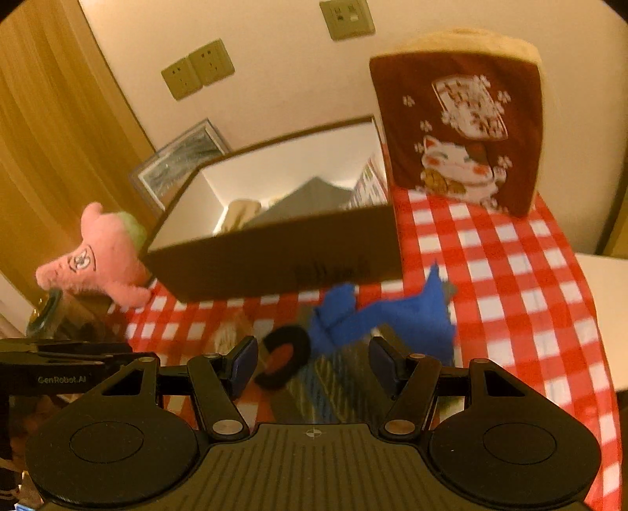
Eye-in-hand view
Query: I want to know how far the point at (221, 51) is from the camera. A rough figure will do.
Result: The depth is 46 cm.
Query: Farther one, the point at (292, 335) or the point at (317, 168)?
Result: The point at (317, 168), I'd say.
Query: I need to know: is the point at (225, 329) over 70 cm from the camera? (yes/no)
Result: no
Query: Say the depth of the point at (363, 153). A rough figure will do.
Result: About 46 cm from the camera.
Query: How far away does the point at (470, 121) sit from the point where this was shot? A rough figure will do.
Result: It's 29 cm away.
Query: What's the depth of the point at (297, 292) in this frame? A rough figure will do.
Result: Somewhere near 38 cm.
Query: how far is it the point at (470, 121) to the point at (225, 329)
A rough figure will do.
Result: It's about 42 cm.
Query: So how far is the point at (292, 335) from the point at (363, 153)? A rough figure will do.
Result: Roughly 33 cm in a straight line.
